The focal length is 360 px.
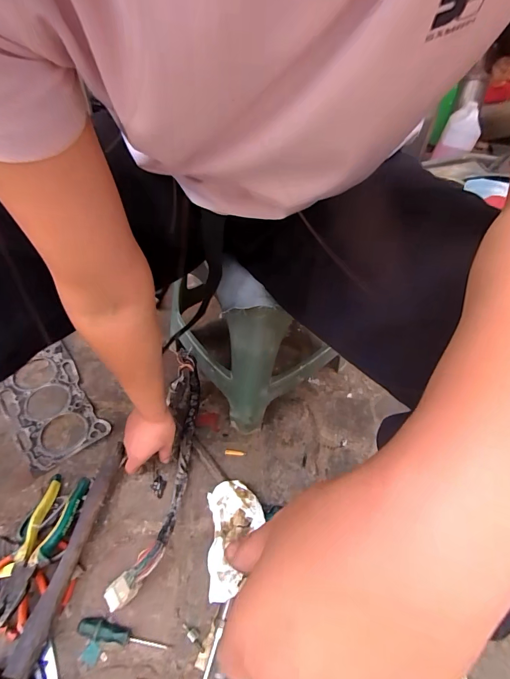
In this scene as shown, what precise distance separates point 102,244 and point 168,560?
0.473 metres

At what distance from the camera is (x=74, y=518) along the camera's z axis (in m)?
0.535

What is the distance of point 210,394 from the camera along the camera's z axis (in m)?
0.747

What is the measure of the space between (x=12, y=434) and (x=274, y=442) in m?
0.469

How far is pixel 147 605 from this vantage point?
1.633 feet

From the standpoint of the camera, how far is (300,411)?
0.730 meters

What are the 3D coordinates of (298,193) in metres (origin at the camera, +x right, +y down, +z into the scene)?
(0.040, -0.132, 0.330)

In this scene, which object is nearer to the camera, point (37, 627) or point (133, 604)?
point (37, 627)

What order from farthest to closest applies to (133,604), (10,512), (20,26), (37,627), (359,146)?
(10,512) → (133,604) → (37,627) → (359,146) → (20,26)

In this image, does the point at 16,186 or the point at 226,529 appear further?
the point at 226,529

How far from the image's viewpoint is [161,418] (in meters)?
0.510

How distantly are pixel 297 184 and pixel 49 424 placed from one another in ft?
2.014

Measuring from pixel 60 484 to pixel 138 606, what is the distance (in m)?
0.217

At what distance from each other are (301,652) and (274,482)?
0.523 meters

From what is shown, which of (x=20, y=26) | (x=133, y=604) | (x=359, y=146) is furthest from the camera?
(x=133, y=604)

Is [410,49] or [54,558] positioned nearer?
[410,49]

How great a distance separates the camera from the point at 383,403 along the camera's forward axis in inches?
29.55

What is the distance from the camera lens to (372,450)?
68.6cm

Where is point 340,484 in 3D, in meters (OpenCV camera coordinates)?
(0.031, 0.053, 0.132)

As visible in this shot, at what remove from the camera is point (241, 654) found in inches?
5.45

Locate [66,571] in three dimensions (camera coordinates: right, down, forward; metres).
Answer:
(-0.250, 0.309, 0.483)

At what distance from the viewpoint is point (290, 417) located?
28.33 inches

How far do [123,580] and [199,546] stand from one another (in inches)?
4.43
